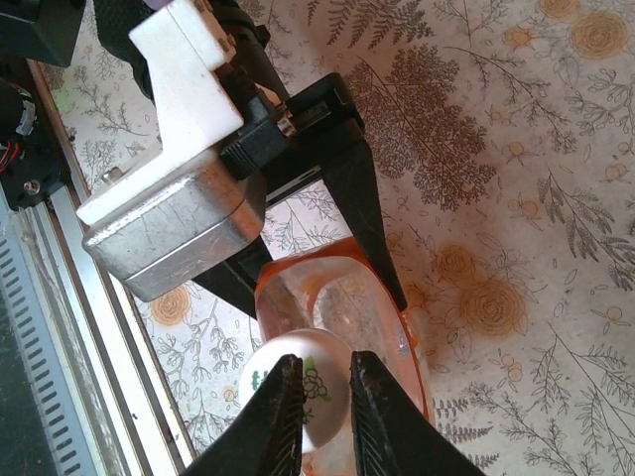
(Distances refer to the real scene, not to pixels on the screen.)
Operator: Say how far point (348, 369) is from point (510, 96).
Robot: Approx. 11.1 in
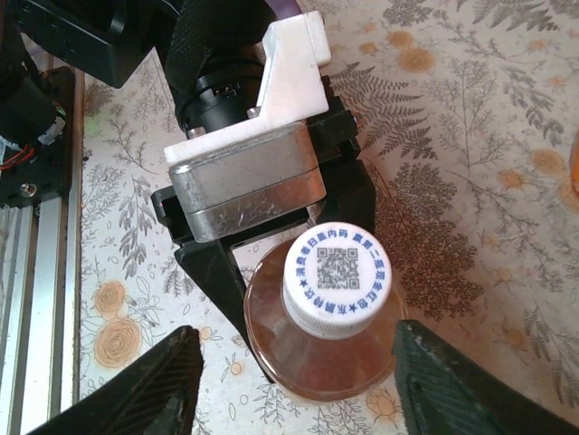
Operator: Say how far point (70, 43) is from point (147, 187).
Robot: Approx. 7.4 in
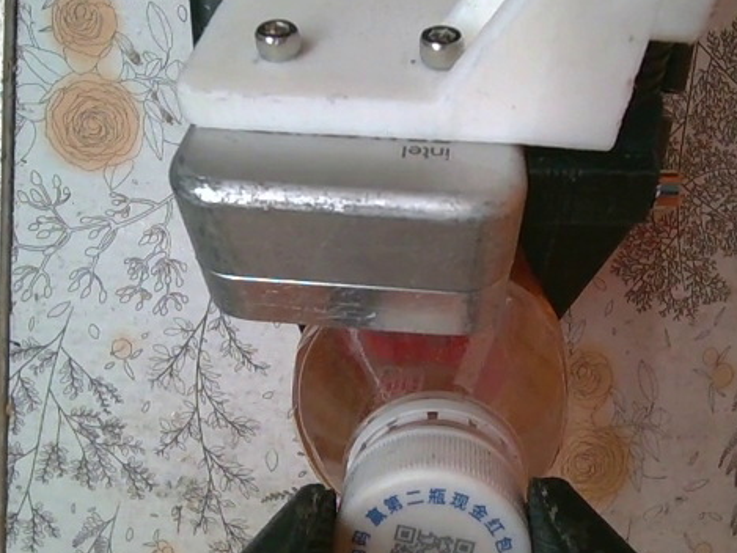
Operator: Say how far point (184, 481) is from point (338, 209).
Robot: Approx. 9.8 in
